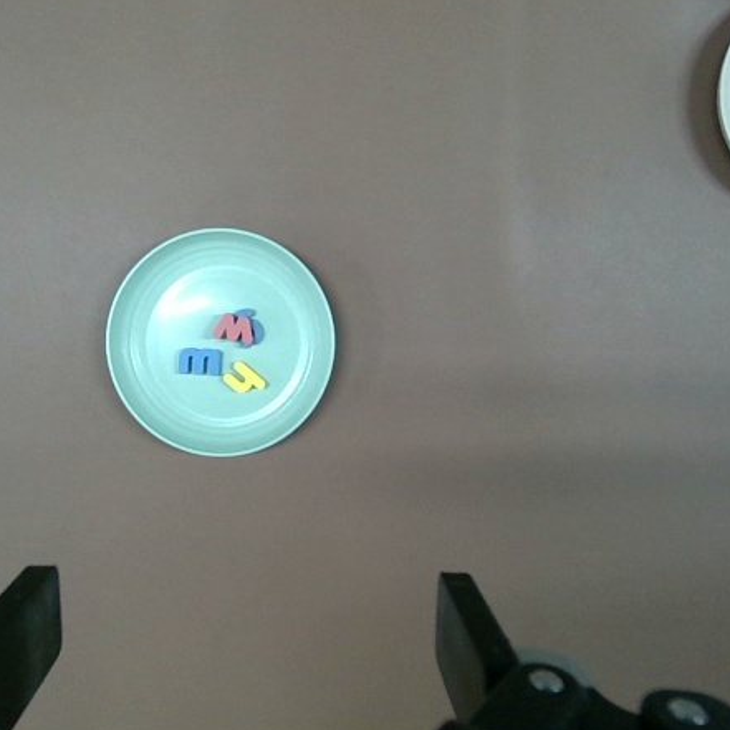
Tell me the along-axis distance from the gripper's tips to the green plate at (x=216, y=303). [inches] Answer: About 16.7 inches.
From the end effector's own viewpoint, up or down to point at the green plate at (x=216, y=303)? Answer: Up.
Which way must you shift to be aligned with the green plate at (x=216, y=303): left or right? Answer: Left.
